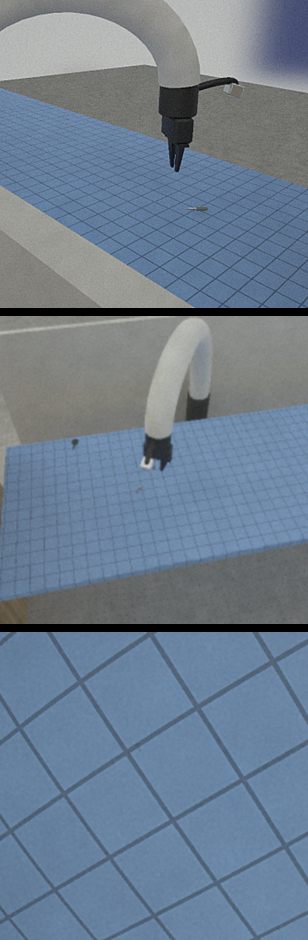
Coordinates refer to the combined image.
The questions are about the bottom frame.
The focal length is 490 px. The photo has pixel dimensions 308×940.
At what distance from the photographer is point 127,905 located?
0.821ft

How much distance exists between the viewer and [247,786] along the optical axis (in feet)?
0.722

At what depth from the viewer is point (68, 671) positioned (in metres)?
0.220

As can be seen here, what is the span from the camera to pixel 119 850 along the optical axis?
242 mm

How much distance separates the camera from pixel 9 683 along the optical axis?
226mm

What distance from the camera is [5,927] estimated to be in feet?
0.888
